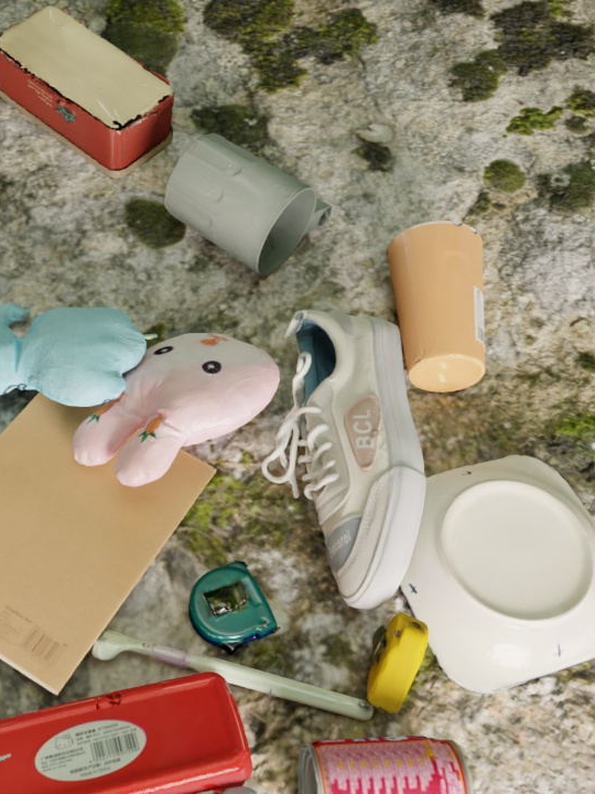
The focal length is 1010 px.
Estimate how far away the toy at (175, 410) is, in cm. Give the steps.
Endpoints: (76, 462), (261, 348)
Physical span ≈ 16.0 cm
Apparent span = √((261 - 76)² + (462 - 348)²) = 217 px
Depth = focal length · physical span / apparent span = 1010 · 16.0 / 217 = 74.5 cm
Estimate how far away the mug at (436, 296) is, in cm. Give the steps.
Endpoints: (432, 222), (443, 393)
Physical span ≈ 13.8 cm
Apparent span = √((443 - 432)² + (393 - 222)²) = 171 px
Depth = focal length · physical span / apparent span = 1010 · 13.8 / 171 = 81.5 cm
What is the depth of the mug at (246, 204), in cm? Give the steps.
Endpoints: (178, 158), (300, 241)
Physical span ≈ 12.7 cm
Apparent span = √((300 - 178)² + (241 - 158)²) = 148 px
Depth = focal length · physical span / apparent span = 1010 · 12.7 / 148 = 86.7 cm
